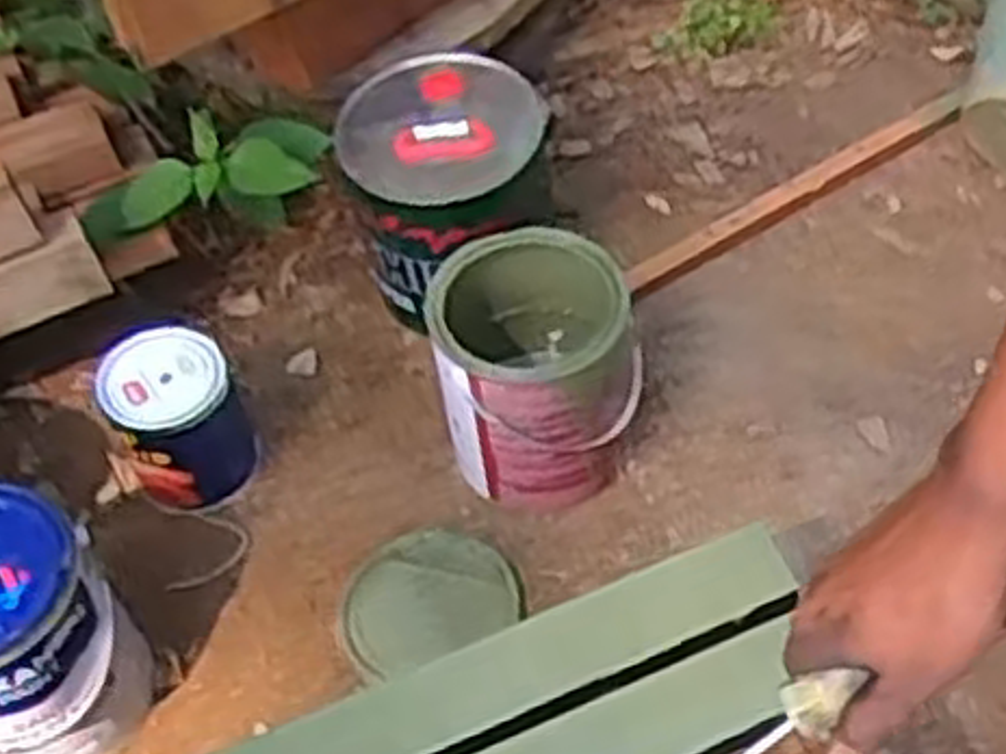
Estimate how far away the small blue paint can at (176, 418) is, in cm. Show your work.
Edge pixels: (139, 331), (216, 509)
Physical span ≈ 17.1 cm
Apparent span = √((216 − 139)² + (509 − 331)²) = 194 px
Focal length ≈ 1420 px
Depth = focal length × physical span / apparent span = 1420 × 17.1 / 194 = 125.2 cm
